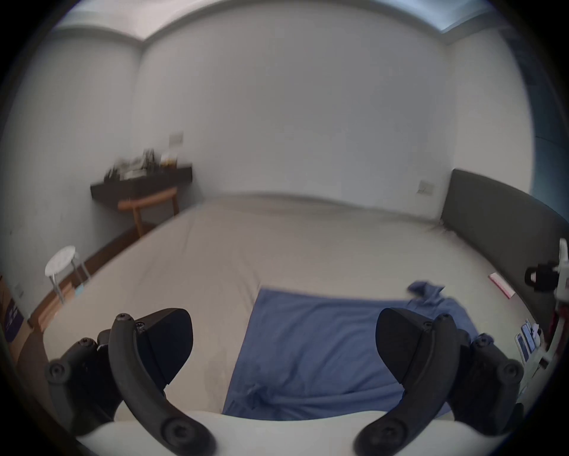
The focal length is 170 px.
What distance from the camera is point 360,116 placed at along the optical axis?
95.2 cm

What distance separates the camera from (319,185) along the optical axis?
1218 mm

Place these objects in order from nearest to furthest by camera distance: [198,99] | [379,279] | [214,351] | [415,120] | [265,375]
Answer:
[265,375] → [214,351] → [379,279] → [415,120] → [198,99]

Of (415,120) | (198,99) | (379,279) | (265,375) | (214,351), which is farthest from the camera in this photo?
(198,99)

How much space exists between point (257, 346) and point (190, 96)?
1.710 m

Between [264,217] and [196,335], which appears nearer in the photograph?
[196,335]

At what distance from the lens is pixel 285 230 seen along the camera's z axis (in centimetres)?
78.5

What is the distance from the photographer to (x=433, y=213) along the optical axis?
3.726ft

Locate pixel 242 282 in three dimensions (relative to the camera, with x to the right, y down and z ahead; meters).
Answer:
(-0.123, 0.158, 0.467)

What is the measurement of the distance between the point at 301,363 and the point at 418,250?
0.763 meters

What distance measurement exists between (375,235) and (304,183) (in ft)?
2.150

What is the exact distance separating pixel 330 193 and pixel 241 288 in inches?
39.81

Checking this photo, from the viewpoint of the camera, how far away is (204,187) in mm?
1344

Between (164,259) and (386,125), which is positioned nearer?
(164,259)

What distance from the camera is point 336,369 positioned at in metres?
0.248

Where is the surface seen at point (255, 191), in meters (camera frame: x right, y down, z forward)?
(-0.229, -0.296, 1.303)

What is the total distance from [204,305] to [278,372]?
24.6 centimetres

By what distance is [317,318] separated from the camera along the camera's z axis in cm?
36.7

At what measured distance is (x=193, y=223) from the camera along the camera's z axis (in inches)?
31.54

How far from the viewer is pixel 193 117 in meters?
1.080

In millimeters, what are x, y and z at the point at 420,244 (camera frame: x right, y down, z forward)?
(730, 87, 717)

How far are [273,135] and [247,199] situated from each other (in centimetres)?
50.7

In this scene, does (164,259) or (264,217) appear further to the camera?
(264,217)
